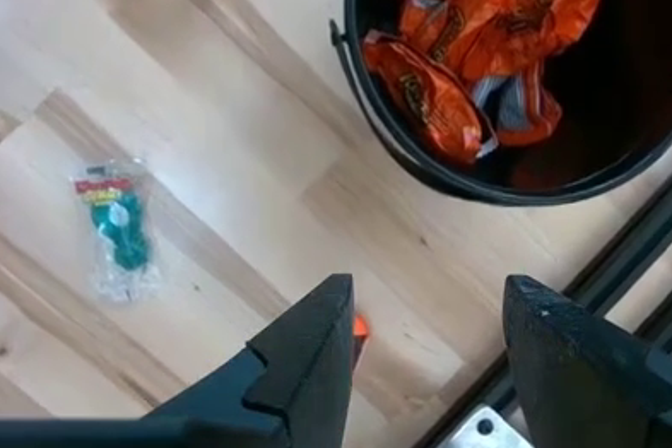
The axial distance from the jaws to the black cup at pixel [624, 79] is 17 cm.
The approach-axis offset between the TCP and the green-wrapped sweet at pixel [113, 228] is 17 cm.
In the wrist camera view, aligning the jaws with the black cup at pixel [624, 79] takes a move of 10 cm right and 2 cm up.
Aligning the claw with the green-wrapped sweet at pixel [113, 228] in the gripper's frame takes 15 cm left and 5 cm down.
